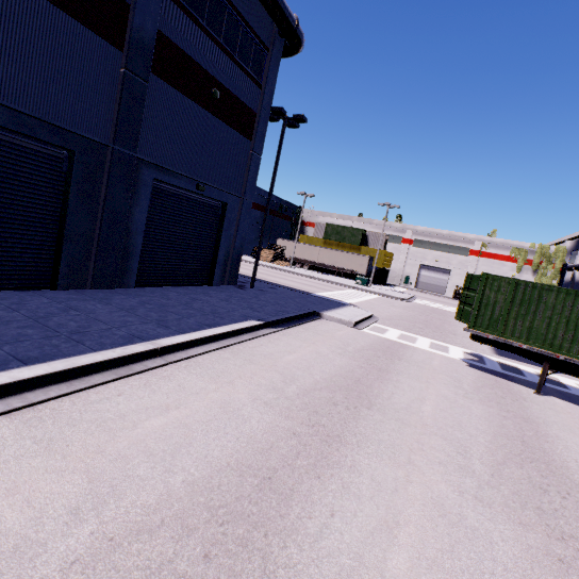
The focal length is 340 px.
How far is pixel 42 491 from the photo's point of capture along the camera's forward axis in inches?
147

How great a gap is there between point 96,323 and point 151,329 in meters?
1.32

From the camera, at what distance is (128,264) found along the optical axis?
12981mm

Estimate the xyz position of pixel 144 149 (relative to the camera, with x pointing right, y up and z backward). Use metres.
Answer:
(-5.39, 5.20, -12.31)

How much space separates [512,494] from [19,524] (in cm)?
667

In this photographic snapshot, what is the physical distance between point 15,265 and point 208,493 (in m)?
9.62

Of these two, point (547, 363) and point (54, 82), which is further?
point (547, 363)

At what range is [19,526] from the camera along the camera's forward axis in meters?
3.30

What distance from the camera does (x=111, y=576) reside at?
3058 mm

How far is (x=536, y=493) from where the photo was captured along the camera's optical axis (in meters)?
5.85

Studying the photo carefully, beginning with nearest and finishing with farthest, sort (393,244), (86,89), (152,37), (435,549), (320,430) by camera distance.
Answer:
(435,549)
(320,430)
(86,89)
(152,37)
(393,244)

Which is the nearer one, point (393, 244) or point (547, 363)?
point (547, 363)

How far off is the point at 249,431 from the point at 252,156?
1560 cm

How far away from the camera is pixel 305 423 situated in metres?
6.44

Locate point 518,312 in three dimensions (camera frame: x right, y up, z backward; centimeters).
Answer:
(790, -77, -1198)

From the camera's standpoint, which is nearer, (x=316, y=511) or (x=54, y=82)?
(x=316, y=511)

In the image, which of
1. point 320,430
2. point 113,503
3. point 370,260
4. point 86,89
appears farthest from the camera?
point 370,260

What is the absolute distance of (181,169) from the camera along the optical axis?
14141 millimetres

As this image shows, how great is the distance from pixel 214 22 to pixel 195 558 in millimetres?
17522

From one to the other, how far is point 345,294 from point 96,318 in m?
23.4

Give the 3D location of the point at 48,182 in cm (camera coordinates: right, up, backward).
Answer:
(-733, 326, -1007)

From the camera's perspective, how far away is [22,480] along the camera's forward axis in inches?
150

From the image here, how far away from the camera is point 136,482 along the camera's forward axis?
4.15 meters
